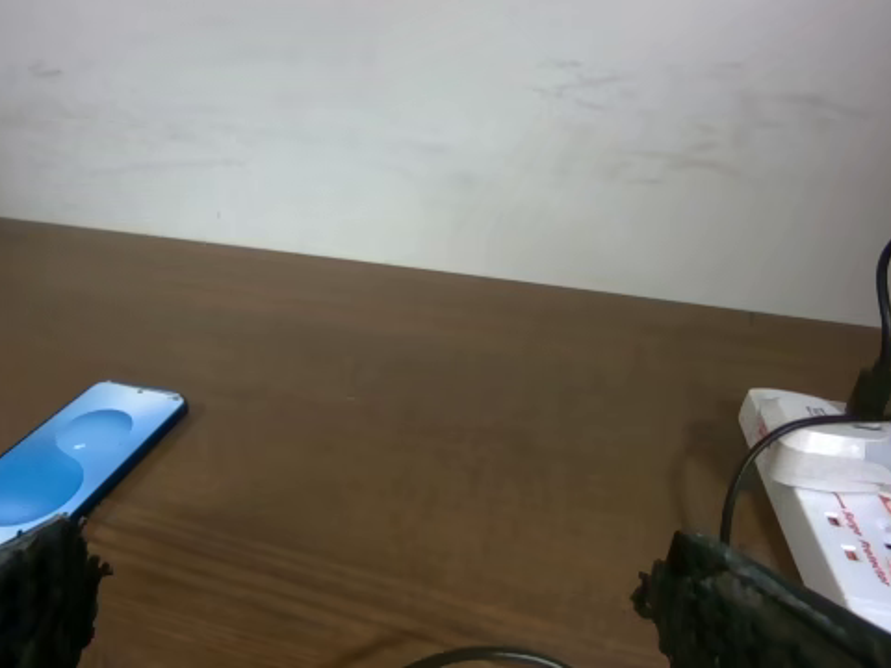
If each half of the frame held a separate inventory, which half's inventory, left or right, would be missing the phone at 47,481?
right
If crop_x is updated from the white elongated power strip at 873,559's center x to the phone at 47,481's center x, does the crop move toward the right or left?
left
